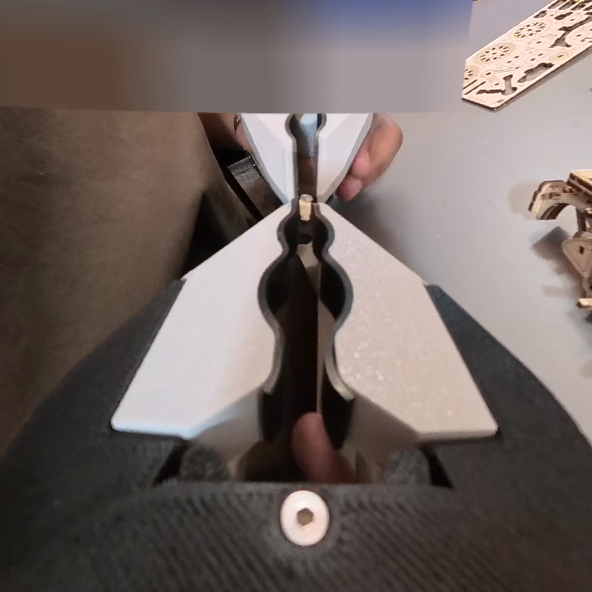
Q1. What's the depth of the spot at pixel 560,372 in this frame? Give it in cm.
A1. Maybe 16.0 cm.

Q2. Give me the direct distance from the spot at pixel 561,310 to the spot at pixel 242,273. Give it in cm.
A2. Roughly 15.0 cm.

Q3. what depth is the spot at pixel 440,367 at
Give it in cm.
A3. Depth: 7.6 cm.

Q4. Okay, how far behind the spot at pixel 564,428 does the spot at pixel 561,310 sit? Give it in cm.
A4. Roughly 10.7 cm.

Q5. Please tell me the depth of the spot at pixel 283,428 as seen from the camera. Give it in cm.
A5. 20.9 cm.

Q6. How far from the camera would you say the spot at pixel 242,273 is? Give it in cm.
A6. 9.7 cm, roughly.

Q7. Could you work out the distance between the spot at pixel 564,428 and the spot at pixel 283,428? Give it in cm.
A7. Estimated: 15.6 cm.

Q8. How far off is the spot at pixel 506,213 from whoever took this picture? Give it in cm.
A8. The camera is 21.8 cm from the spot at pixel 506,213.

